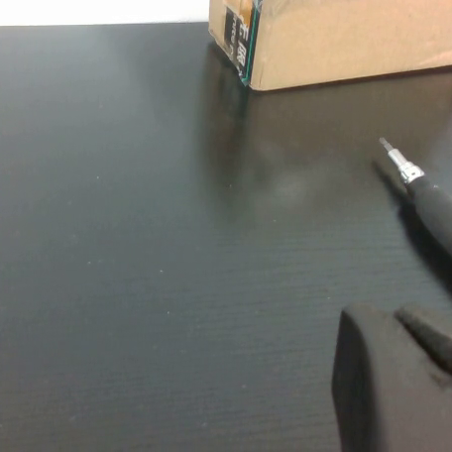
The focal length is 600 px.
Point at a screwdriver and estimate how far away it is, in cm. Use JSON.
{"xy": [441, 211], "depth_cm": 33.6}
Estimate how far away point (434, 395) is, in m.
0.080
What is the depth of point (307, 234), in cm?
34.2
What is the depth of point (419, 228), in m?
0.349
